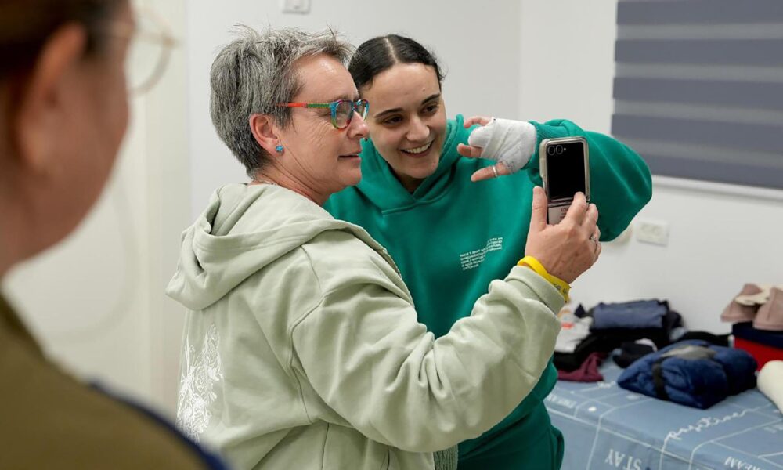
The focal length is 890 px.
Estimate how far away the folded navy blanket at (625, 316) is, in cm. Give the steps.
Endpoints: (591, 316), (667, 313)
True span: about 28.6 cm
Span in the image = sqrt((667 - 591)^2 + (316 - 313)^2) = 76 px
Distance from the camera = focal length * true span / span in the image = 890 * 28.6 / 76 = 334.9 cm
